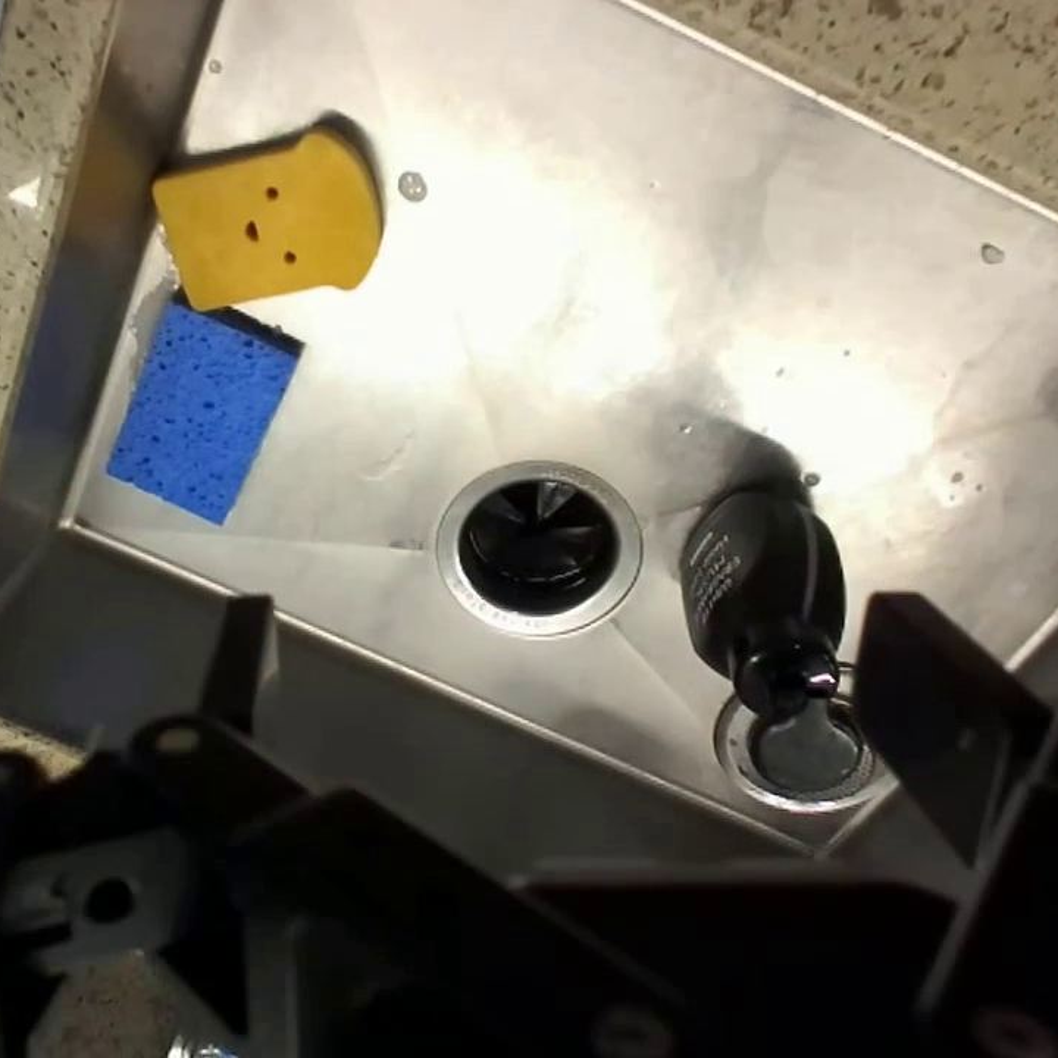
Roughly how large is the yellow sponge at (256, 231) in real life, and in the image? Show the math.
Actual size ~ 10.7 cm
Opposite edges: (174, 258), (377, 193)
Size in pixels = sqrt((377 - 174)**2 + (258 - 193)**2) = 213 px
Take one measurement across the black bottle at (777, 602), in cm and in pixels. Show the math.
Actual size ~ 8.0 cm
Opposite edges: (686, 616), (843, 592)
Size in pixels = sqrt((843 - 686)**2 + (616 - 592)**2) = 159 px
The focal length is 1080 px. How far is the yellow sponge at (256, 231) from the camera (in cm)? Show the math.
Distance = focal length * actual size / size in pixels = 1080 * 10.7 / 213 = 54.3 cm
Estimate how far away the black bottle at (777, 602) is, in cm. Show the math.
Distance = focal length * actual size / size in pixels = 1080 * 8.0 / 159 = 54.3 cm
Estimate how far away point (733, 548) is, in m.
0.535
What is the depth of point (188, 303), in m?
0.559
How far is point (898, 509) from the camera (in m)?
0.577
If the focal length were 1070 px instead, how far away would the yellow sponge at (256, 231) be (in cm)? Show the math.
Distance = focal length * actual size / size in pixels = 1070 * 10.7 / 213 = 53.8 cm
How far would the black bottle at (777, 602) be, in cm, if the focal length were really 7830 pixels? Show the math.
Distance = focal length * actual size / size in pixels = 7830 * 8.0 / 159 = 394.0 cm
